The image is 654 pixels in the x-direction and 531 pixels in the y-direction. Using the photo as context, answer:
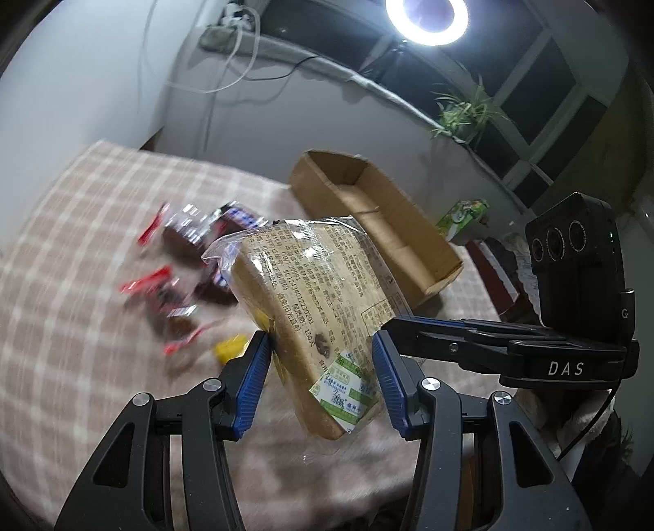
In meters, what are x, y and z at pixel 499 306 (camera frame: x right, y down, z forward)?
(0.659, 0.129, 0.764)

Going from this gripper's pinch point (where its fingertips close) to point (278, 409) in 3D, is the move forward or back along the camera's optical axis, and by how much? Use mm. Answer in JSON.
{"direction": "forward", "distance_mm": 39}

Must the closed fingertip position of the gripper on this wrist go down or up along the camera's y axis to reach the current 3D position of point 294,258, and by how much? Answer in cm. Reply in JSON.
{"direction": "up", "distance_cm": 4.0}

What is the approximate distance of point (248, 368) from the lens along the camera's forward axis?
8.5 cm

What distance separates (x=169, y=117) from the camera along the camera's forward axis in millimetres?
521

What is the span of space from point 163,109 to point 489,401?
80.0 centimetres

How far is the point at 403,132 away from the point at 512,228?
34.06 inches

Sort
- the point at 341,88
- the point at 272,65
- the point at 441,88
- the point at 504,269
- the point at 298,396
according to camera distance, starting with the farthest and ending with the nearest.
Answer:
the point at 504,269 > the point at 441,88 > the point at 341,88 > the point at 272,65 > the point at 298,396

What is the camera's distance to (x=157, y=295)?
0.492ft

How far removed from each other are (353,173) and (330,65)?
364 millimetres

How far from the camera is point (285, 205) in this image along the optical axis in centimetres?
33.0

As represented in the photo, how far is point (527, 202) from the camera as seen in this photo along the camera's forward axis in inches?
67.02

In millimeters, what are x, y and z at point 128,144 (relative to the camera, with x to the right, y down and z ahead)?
(-421, -276, 371)

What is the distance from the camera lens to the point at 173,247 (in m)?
0.205

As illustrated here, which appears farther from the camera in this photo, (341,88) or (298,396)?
(341,88)

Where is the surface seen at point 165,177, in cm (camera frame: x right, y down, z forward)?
(-19.8, -11.9, 25.6)

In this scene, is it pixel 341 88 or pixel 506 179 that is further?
pixel 506 179

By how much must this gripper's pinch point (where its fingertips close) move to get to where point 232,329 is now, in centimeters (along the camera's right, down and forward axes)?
(-7.4, 1.3, 6.4)

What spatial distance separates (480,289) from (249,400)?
0.542 m

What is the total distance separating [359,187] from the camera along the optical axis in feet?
1.478

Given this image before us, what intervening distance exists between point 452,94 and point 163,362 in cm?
101.5

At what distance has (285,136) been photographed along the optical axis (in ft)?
2.127

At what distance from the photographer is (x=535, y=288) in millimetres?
927

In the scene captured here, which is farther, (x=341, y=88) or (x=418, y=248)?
(x=341, y=88)

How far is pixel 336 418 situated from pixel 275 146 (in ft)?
2.395

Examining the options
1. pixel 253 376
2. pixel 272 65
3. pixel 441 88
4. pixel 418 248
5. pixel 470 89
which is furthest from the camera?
pixel 470 89

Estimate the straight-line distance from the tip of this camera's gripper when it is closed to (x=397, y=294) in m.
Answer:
0.050
